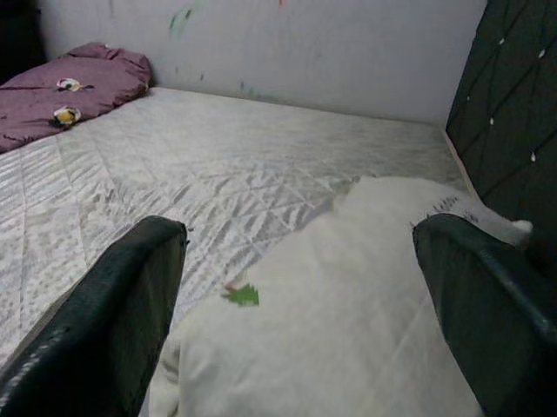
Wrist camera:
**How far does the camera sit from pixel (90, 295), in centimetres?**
6.1

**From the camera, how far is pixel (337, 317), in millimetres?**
364

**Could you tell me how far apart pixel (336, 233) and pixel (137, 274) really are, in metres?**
0.432

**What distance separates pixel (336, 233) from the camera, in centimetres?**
48.7

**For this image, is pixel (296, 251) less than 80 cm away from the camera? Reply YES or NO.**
YES

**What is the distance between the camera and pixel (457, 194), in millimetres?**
599

